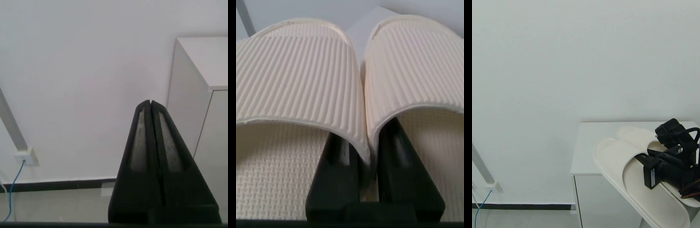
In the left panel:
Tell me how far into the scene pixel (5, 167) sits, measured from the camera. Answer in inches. 37.5
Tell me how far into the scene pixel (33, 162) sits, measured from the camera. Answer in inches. 35.6
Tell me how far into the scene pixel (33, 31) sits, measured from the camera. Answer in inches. 22.8
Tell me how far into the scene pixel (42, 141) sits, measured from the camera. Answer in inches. 33.4
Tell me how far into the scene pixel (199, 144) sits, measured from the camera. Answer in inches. 17.6
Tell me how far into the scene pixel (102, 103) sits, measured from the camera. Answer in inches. 28.7
